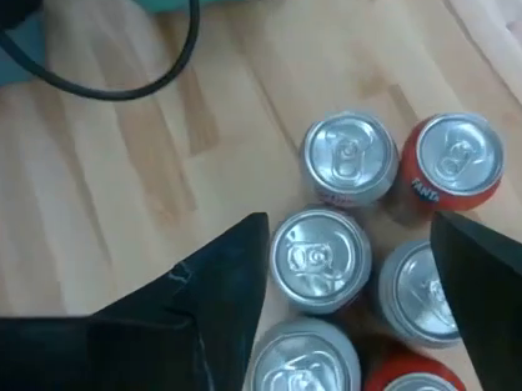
object width the silver can at (347, 153): 6.0cm
the red can at (453, 155)–the silver can at (347, 153) distance: 6.5cm
the red can at (453, 155) depth: 24.9cm
